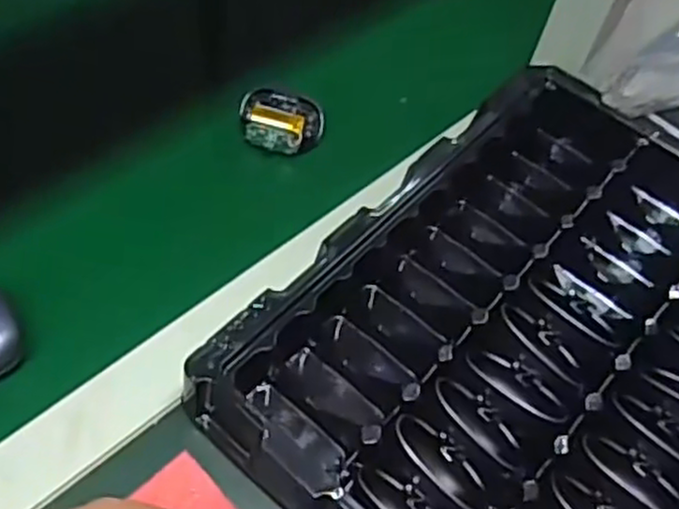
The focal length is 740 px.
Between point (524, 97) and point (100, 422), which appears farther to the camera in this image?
point (524, 97)

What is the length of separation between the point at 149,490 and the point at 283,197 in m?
0.418

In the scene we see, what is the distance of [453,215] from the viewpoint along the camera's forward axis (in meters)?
0.483

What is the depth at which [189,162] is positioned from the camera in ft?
2.214

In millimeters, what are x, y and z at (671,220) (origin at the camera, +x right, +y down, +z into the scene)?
(219, -22, 507)

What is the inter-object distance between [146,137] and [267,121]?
201mm

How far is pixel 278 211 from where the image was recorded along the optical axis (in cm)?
72.5

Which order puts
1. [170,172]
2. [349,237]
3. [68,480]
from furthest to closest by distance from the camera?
[170,172] → [349,237] → [68,480]

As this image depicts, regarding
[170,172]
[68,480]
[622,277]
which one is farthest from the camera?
[170,172]

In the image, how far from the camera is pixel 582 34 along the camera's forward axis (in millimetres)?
532

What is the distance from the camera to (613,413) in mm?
388

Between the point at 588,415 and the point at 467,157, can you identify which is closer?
the point at 588,415

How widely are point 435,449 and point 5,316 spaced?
0.789ft

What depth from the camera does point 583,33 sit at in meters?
0.531

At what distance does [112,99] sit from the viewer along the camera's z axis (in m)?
0.632

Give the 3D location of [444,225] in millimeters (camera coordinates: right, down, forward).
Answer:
(66, -18, 477)

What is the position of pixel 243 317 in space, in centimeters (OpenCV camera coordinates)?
(-5.0, 3.3, 38.2)

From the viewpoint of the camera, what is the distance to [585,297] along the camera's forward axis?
44.7 cm

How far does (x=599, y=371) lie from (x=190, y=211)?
1.273 feet

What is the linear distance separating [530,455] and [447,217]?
16.3 cm

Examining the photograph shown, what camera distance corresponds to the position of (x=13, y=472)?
13.94 inches

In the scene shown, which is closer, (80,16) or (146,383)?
(146,383)

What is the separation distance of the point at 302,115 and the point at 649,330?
10.01 inches
